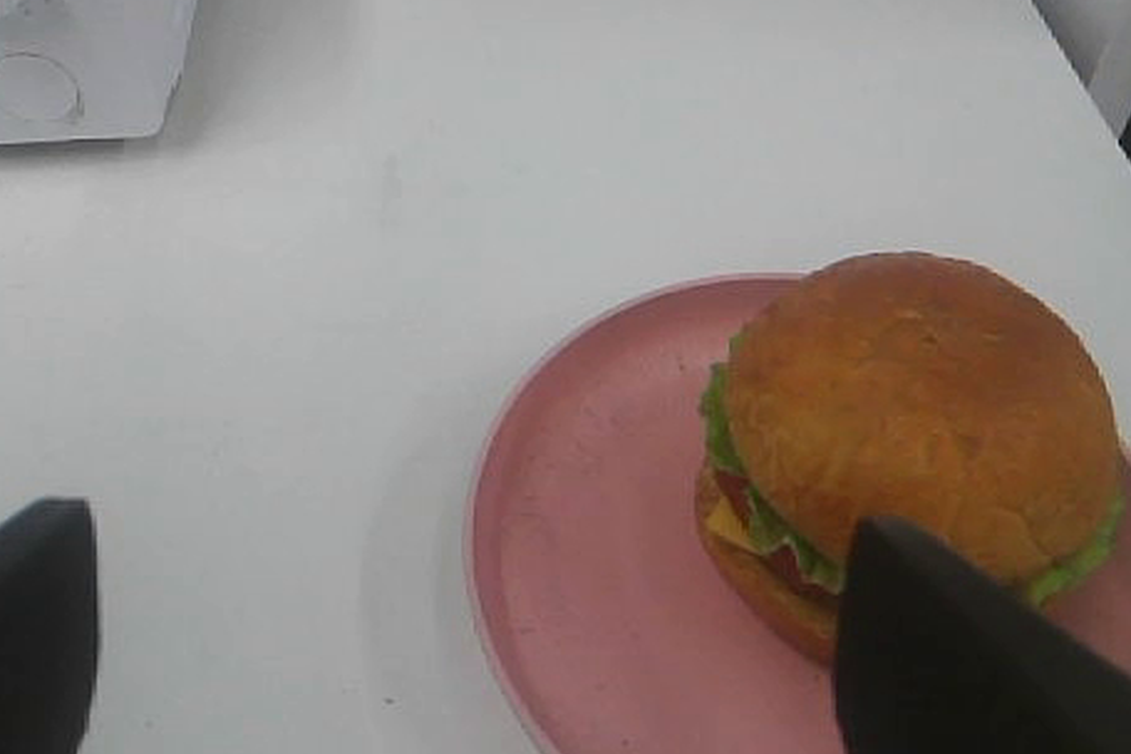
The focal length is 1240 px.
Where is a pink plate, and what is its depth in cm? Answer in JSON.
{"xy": [606, 591], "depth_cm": 35.5}
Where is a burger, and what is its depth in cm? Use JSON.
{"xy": [916, 430], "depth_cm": 28.9}
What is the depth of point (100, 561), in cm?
10.8
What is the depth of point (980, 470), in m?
0.283
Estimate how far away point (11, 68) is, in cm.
49.2
